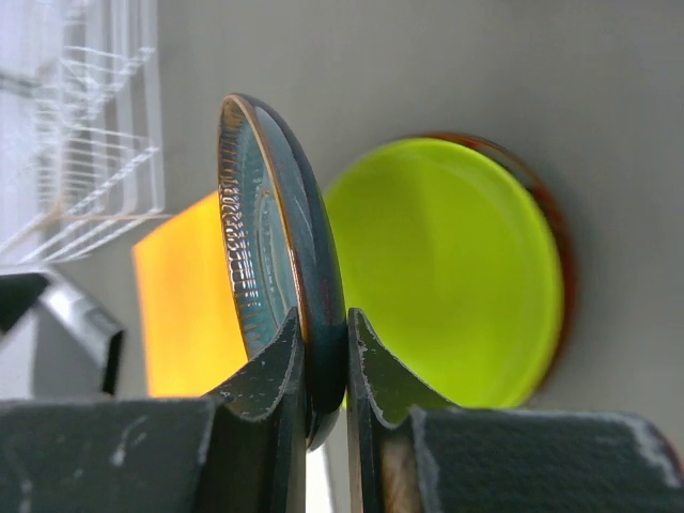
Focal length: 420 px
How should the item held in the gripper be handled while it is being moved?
It should be held firmly but gently by its rim and moved slowly so that it does not slip or strike anything.
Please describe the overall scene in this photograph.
A gripper with dark fingers holds a dark teal plate on its edge above a grey surface. Below it lie a lime green round plate, partly covering a reddish-brown round item, and a flat orange item. A white wire rack stands at the upper left.
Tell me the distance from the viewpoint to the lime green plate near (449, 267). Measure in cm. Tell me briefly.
About 20.8 cm from the camera.
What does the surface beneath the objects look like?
The surface is plain, smooth and grey.
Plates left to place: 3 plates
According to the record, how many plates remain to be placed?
The record states that 3 plates remain to be placed.
